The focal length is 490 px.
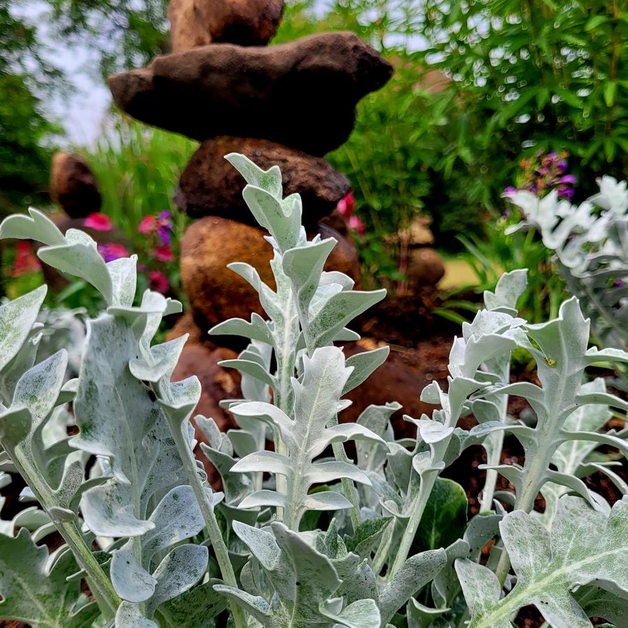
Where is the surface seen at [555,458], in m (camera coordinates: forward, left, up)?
(0.75, -0.37, -0.22)

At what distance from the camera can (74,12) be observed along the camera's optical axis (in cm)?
474

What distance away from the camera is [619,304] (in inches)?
53.7

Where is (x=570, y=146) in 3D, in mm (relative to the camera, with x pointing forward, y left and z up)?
(1924, -1006, 659)

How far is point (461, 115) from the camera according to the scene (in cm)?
227

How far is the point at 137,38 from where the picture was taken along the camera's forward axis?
15.7 feet

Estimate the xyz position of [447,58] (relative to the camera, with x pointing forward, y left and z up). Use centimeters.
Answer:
(204, -56, 106)

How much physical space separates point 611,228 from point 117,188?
3.25m

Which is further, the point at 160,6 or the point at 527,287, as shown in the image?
the point at 160,6

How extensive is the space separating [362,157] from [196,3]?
1.29 meters

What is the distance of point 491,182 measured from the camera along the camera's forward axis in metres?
2.24

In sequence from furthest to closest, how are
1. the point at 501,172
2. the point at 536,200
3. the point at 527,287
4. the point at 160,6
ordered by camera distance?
1. the point at 160,6
2. the point at 501,172
3. the point at 527,287
4. the point at 536,200

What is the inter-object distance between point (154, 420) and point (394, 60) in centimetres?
310

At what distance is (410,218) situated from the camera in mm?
2598

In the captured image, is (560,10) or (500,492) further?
(560,10)

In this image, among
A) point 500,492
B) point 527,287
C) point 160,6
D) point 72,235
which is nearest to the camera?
point 72,235

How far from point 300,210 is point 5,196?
505 cm

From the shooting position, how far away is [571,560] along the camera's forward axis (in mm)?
469

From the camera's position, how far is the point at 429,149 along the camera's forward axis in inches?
101

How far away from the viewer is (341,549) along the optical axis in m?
0.45

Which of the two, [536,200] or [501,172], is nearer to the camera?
[536,200]

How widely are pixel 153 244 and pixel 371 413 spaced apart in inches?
87.4

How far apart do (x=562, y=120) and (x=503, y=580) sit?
200cm
